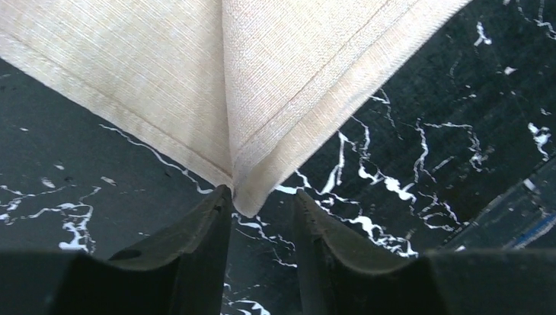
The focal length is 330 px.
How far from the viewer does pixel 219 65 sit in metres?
0.154

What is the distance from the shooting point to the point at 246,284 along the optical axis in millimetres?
235

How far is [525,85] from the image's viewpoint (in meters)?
0.213

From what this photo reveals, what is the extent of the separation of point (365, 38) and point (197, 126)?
0.091 m

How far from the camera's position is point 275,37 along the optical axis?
0.469ft

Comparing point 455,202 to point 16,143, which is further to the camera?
point 455,202

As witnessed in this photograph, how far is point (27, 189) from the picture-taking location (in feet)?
0.521

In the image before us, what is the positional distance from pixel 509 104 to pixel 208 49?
195 mm

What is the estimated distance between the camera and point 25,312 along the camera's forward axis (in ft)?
0.096

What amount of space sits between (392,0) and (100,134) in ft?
0.494

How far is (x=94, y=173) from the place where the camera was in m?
0.164

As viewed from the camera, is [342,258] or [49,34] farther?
[49,34]

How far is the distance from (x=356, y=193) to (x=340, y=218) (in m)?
0.021

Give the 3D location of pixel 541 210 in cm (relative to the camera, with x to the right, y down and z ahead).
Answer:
(22.4, 4.5, 28.6)

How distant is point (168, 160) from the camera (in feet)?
0.566

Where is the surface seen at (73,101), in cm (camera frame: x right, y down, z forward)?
(-8.5, -2.4, 13.3)

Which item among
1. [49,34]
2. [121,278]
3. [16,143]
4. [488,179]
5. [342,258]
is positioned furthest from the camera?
[488,179]

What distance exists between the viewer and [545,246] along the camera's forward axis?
31.6 cm

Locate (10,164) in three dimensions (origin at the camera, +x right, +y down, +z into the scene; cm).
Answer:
(-12.8, 0.3, 15.0)

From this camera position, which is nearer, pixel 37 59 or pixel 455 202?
pixel 37 59

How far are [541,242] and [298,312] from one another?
0.235 m

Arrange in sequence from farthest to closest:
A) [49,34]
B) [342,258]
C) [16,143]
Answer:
[16,143], [49,34], [342,258]

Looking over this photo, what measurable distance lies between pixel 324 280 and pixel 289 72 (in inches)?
4.00
